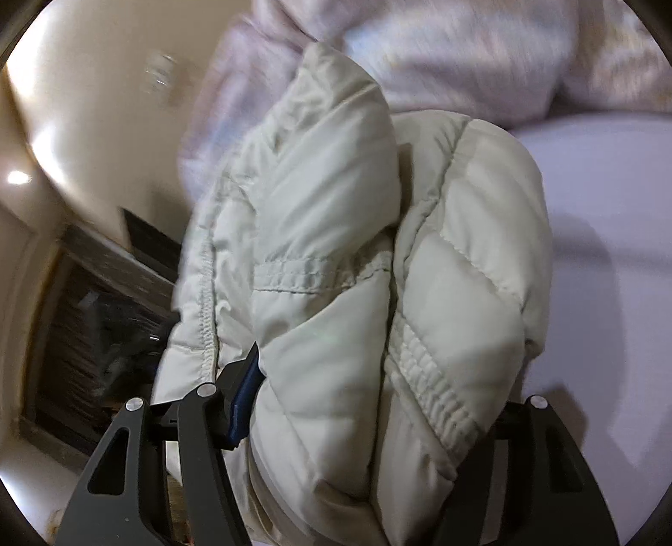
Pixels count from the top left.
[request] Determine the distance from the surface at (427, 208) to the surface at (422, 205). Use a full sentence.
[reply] Taking depth into account, the surface at (427, 208) and the surface at (422, 205) are 2 mm apart.
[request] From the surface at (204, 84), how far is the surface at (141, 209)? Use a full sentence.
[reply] The surface at (141, 209) lies at a distance from the surface at (204, 84) of about 1176 mm.
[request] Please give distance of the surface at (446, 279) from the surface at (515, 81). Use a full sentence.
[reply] The surface at (446, 279) and the surface at (515, 81) are 214 mm apart.
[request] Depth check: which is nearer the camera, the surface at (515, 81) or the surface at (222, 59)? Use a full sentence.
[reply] Looking at the surface at (515, 81) and the surface at (222, 59), what sits nearer the lens is the surface at (515, 81).
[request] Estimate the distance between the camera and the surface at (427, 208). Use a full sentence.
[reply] Measured from the camera, the surface at (427, 208) is 82 mm away.
